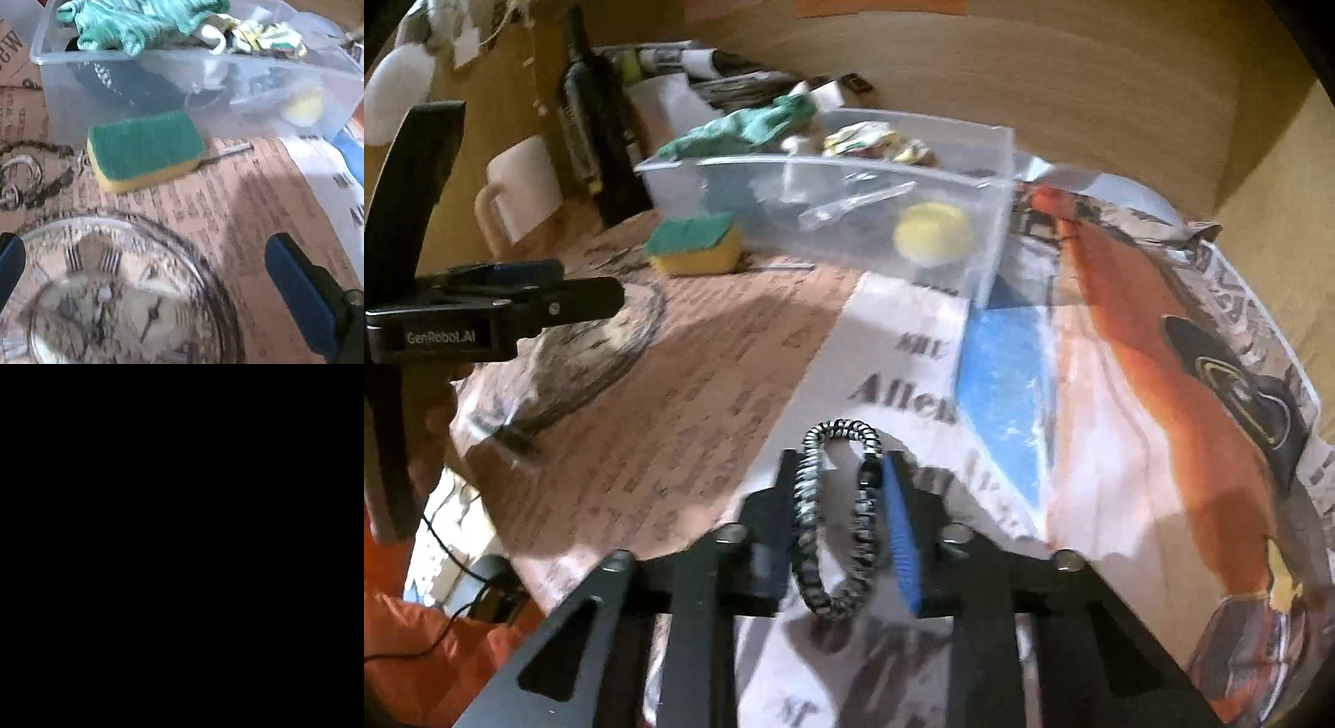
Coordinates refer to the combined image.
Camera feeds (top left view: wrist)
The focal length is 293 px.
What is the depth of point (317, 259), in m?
0.147
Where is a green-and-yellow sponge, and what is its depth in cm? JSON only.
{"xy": [146, 150], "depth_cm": 16.3}
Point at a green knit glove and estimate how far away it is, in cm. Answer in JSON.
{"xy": [141, 17], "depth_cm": 14.7}
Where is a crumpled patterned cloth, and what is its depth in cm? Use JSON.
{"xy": [269, 36], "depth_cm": 18.6}
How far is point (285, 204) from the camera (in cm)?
17.8
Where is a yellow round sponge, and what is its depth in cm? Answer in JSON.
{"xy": [305, 108], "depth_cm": 20.4}
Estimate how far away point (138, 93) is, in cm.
16.9
